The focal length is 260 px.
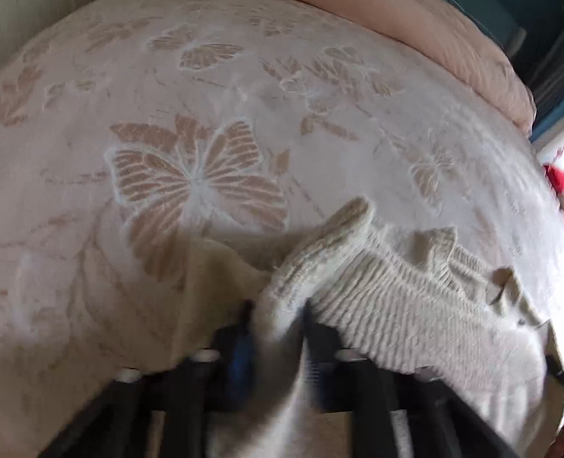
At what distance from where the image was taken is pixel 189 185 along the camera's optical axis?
0.490ft

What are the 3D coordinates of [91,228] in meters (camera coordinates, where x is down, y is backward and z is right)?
(-0.002, -0.117, -0.106)

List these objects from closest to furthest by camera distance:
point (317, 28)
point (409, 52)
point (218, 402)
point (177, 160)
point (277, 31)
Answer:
point (218, 402)
point (177, 160)
point (277, 31)
point (317, 28)
point (409, 52)

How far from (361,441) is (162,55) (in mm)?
312

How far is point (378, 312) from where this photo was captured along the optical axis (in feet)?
0.485

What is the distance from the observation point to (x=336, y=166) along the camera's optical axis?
0.199 metres

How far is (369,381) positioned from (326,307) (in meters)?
0.074

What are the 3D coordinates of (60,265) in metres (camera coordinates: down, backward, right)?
(0.018, -0.102, -0.120)

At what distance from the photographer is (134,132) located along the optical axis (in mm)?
153

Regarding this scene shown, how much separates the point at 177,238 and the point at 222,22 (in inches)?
13.13

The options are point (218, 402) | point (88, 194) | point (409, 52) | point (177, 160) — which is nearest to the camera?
point (218, 402)

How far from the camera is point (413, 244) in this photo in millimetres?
188

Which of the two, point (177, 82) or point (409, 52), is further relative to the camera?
point (409, 52)

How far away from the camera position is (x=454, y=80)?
59.3 centimetres

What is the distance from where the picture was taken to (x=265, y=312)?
10.5cm

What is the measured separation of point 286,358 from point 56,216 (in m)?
0.152

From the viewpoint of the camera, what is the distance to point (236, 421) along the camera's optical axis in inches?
3.79

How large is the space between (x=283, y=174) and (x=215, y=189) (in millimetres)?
49

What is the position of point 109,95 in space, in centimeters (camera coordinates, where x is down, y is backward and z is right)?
(-11.4, -16.0, -14.3)

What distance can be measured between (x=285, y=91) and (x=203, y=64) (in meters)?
0.087

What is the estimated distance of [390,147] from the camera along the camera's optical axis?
24.2 cm

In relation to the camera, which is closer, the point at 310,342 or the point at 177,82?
the point at 310,342

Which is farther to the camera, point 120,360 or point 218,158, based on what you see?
point 218,158
